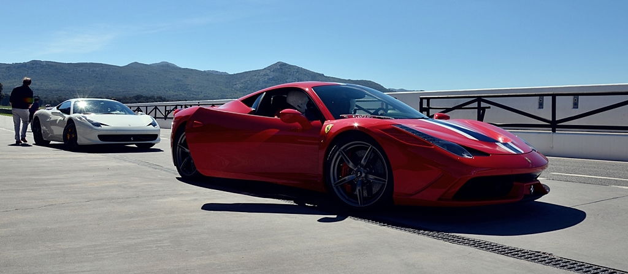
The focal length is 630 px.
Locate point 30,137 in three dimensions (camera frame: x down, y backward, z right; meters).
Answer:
(0.02, -16.70, -7.56)

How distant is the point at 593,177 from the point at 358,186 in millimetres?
4072

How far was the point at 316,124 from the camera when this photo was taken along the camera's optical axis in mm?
5414

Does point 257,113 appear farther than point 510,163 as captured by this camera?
Yes

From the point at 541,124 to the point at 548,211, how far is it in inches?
307

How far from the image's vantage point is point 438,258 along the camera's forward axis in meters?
3.50

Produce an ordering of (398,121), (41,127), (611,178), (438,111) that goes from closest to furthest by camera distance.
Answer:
(398,121) < (611,178) < (41,127) < (438,111)

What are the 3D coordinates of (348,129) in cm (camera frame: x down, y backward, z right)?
(-6, -508, 28)

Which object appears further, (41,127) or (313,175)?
(41,127)

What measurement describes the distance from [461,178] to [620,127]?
818 cm

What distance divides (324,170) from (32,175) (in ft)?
14.0

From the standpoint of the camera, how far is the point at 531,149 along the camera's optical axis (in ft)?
17.0

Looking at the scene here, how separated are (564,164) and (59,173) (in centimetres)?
724

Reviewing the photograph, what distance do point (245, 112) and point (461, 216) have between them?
251cm

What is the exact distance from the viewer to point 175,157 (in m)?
7.41

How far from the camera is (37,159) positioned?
9.96m

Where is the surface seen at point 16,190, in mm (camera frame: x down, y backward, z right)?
(534, -6258, -2974)

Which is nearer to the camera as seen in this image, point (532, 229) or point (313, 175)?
point (532, 229)

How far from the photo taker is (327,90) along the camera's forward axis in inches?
233

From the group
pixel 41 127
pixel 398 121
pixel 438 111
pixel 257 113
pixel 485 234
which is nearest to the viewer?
pixel 485 234

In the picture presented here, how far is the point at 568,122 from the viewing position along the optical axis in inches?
679

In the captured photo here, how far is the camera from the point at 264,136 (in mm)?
5820

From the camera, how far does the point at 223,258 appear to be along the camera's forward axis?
3.49 m
